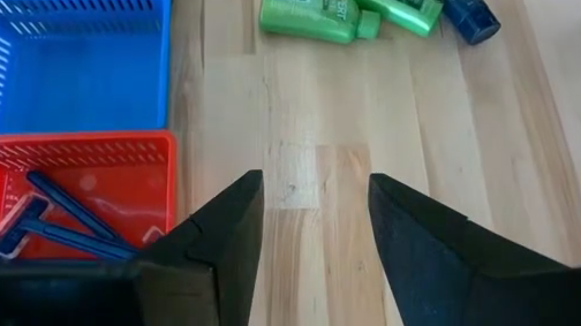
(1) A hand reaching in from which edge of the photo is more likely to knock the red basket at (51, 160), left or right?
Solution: left
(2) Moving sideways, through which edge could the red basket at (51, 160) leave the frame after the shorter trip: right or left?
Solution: left
